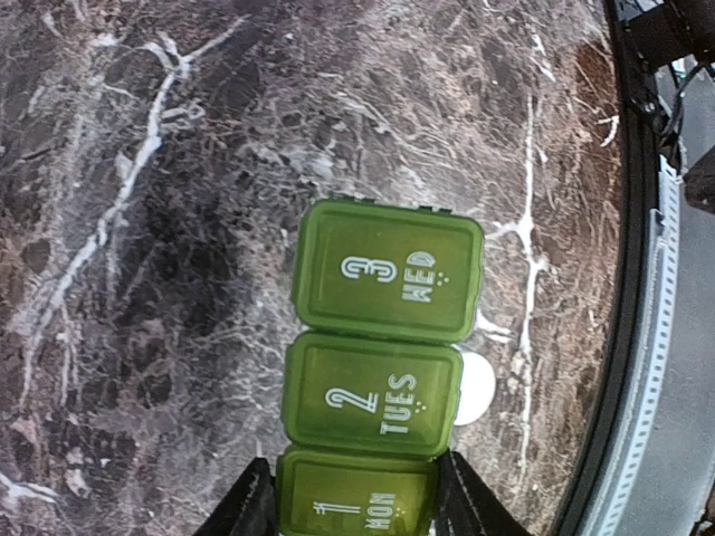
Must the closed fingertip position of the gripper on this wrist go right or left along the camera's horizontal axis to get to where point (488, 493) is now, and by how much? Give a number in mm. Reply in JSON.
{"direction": "right", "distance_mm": 27}

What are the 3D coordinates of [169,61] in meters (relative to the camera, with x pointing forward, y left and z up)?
(0.159, 0.090, 0.104)

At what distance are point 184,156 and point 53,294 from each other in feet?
0.29

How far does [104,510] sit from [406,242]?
0.19 meters

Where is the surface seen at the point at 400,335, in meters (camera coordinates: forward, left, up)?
(0.082, -0.011, -0.014)

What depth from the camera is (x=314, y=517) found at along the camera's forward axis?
8.3cm

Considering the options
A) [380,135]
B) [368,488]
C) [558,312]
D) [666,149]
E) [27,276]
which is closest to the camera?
[368,488]

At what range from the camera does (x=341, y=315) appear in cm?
8.1

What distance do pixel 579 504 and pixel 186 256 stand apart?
35.0cm

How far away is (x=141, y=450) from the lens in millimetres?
149

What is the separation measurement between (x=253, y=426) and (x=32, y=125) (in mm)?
185

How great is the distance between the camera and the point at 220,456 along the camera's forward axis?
16.1 cm

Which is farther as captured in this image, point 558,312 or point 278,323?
point 558,312

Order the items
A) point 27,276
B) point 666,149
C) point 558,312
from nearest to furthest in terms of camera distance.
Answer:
point 27,276
point 558,312
point 666,149

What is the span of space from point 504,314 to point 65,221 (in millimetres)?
240

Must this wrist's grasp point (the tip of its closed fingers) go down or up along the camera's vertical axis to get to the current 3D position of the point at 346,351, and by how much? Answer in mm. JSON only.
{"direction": "up", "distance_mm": 36}

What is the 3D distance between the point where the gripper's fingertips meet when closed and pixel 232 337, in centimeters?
9.5

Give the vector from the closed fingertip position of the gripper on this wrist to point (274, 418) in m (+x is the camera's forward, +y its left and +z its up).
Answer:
(0.078, 0.037, -0.016)

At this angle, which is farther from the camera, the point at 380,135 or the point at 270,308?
the point at 380,135

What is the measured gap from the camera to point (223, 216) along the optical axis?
167 mm

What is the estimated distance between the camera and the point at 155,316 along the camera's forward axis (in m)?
0.15

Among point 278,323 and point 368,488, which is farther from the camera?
point 278,323

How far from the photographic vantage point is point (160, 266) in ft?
0.51

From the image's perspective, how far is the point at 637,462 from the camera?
0.887 ft

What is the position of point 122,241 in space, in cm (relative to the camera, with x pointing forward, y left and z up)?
(15.1, 10.1, 1.2)

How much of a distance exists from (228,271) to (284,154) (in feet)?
0.20

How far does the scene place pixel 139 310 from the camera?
15.3 centimetres
